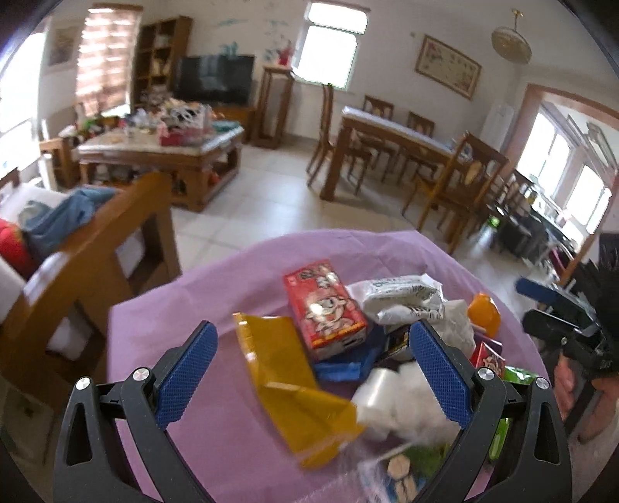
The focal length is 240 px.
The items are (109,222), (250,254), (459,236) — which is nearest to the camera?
(250,254)

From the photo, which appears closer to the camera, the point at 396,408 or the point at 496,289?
the point at 396,408

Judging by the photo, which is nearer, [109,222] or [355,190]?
[109,222]

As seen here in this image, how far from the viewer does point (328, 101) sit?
1.654m

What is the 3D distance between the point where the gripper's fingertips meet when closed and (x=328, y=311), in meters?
0.069

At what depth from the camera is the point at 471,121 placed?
2426 mm

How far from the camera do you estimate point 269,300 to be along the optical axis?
0.247m

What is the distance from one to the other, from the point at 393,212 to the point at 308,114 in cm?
183.1

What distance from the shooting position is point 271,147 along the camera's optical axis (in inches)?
106.65

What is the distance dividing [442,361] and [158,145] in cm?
175.7

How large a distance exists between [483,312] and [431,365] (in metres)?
0.253

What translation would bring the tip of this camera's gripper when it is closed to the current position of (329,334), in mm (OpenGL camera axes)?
(14, -24, -51)

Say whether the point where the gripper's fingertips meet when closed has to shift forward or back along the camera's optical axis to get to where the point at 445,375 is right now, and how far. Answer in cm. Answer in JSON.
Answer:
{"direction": "back", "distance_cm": 5.9}

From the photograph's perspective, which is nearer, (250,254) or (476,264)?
(250,254)

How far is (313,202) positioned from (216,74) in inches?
92.38

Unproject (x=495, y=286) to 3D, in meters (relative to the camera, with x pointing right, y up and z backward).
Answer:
(1.630, -0.237, -1.669)

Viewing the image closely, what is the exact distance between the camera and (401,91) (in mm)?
2397

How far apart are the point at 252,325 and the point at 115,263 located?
0.671m

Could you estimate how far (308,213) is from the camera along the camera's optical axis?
1.754 meters

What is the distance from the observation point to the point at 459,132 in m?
2.577

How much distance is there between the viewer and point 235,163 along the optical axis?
1.909 meters

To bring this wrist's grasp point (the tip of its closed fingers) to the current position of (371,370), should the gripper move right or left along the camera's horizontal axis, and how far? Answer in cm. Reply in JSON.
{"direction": "right", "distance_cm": 4.9}

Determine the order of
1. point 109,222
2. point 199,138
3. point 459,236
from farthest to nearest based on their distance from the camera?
point 459,236, point 199,138, point 109,222

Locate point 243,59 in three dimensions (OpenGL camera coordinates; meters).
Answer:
(-0.847, 2.507, -2.116)

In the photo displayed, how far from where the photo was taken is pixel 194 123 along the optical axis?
1.445 meters

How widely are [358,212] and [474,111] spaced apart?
8.551 feet

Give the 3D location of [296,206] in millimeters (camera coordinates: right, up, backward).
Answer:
(-113, 409, -1791)
